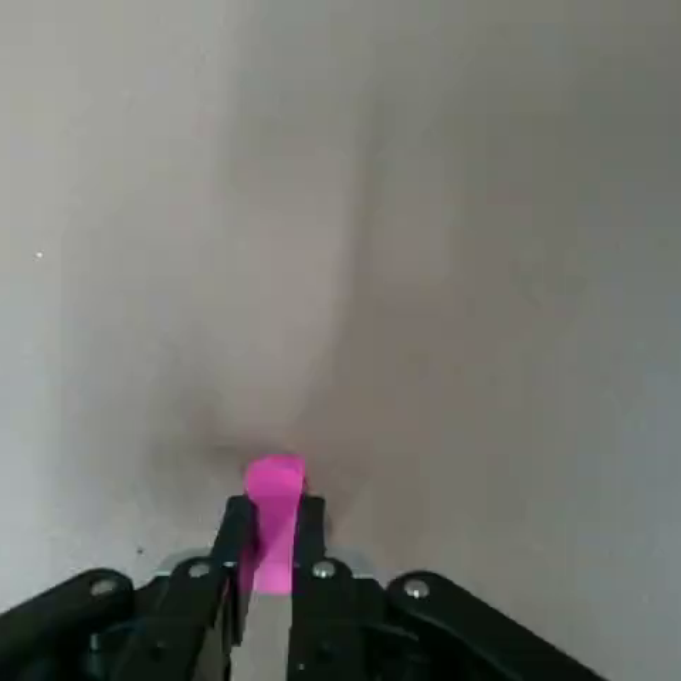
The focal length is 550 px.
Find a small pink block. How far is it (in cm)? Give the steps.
Position in the image: (274, 478)
Edges: (275, 456), (275, 593)
Size in pixels = 593 - 456 = 137 px
True size ~ 3.9 cm
Depth = focal length * true size / size in pixels = 550 * 3.9 / 137 = 15.7 cm
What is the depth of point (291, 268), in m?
0.157
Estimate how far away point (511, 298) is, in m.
0.156
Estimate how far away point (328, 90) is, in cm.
15.0
